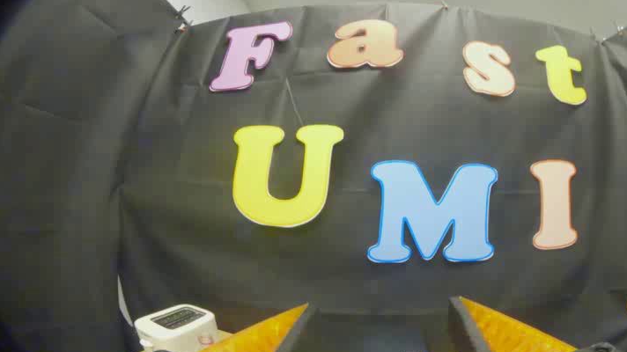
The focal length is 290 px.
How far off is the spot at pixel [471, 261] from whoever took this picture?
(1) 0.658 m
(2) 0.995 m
(1) 0.658 m

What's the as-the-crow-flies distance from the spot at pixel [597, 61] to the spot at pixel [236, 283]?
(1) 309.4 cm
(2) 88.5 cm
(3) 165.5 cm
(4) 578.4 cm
(3) 165.5 cm

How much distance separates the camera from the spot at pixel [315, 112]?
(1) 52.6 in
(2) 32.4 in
(2) 32.4 in

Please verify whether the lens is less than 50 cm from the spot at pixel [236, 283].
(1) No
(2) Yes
(1) No

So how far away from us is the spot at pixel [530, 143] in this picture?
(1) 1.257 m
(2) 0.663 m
(2) 0.663 m

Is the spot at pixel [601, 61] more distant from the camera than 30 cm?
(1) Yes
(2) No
(1) Yes

